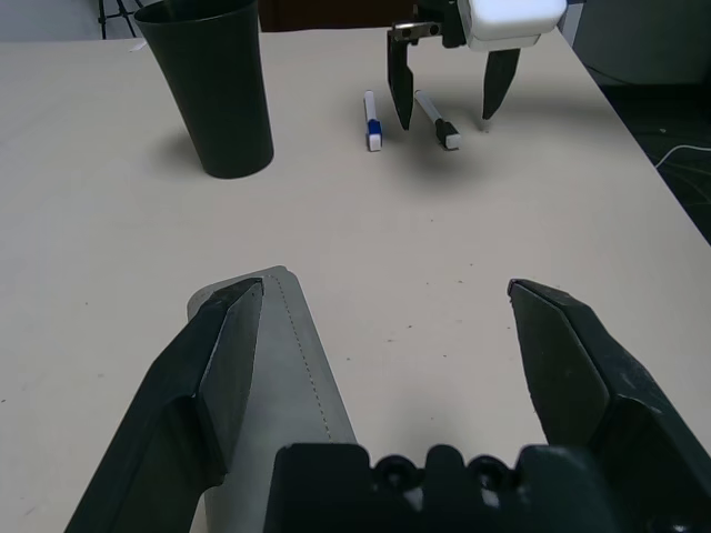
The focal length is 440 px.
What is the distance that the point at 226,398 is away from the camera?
9.0 cm

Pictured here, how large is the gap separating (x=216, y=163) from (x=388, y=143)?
0.141 meters

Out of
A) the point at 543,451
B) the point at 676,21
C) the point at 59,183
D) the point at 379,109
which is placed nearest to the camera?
the point at 543,451

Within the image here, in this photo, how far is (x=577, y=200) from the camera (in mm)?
288

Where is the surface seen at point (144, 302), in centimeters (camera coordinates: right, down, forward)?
(-12.4, 2.1, 25.3)

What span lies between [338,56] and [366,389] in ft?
1.511

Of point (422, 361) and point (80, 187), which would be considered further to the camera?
point (80, 187)

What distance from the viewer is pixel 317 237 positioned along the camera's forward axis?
28.4cm

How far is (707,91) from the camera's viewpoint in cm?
175.6

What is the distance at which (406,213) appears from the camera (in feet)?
0.964

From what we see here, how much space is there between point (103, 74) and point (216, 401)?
0.620 metres

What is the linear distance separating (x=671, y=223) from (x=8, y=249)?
43.7 centimetres

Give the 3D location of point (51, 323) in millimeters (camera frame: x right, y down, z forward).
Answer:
(-175, 32, 246)

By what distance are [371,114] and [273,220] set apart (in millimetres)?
150

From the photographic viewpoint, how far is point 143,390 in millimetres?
77

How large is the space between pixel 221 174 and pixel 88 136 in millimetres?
188

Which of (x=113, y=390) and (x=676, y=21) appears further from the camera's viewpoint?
(x=676, y=21)

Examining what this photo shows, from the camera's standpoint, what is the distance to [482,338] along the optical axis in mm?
215

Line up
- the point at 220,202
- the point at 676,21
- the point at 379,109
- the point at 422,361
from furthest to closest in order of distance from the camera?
the point at 676,21 > the point at 379,109 > the point at 220,202 > the point at 422,361

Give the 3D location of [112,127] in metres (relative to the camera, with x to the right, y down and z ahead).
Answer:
(-0.247, -0.142, 0.436)

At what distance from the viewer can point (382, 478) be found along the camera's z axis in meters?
0.061

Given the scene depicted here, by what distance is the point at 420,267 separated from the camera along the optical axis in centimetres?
25.5

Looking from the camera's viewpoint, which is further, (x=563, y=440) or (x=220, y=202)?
(x=220, y=202)
